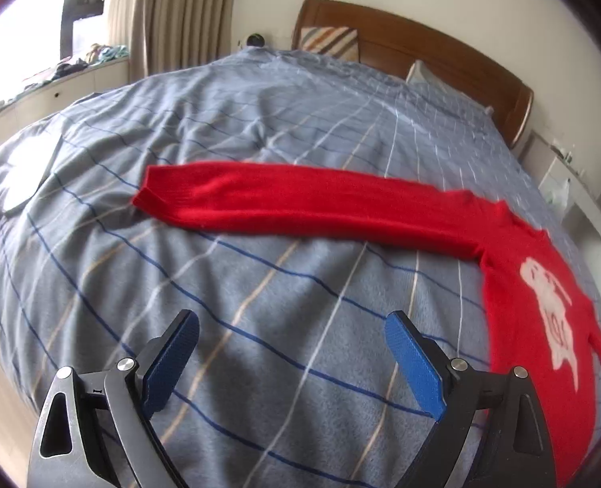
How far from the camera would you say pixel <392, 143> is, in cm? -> 36 centimeters
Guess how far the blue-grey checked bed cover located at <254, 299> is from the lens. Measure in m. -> 0.14 meters
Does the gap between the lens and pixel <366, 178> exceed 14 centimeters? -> Yes
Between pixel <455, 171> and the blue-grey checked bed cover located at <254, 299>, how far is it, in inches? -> 17 inches
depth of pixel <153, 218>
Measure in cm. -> 16 centimeters
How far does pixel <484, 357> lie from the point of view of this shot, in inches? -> 5 inches
